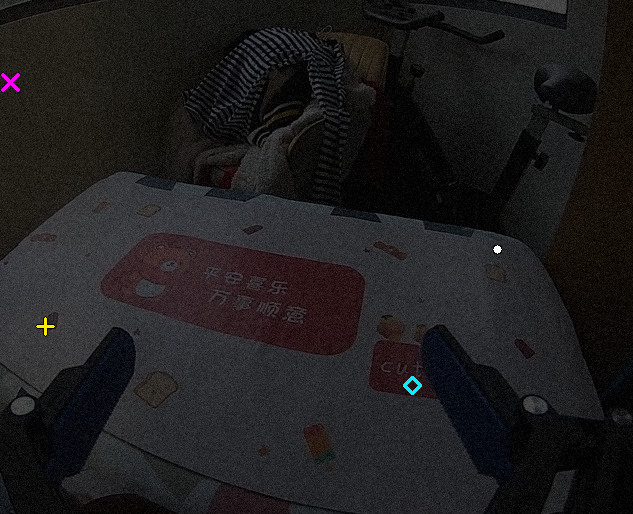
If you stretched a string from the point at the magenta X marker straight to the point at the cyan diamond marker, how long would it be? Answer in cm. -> Approximately 138.1 cm
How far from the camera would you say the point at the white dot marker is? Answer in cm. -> Approximately 66.7 cm
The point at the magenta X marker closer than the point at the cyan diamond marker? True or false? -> False
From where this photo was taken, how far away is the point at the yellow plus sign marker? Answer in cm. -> Approximately 43.6 cm
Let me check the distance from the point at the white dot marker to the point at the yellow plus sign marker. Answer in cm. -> Approximately 83.0 cm
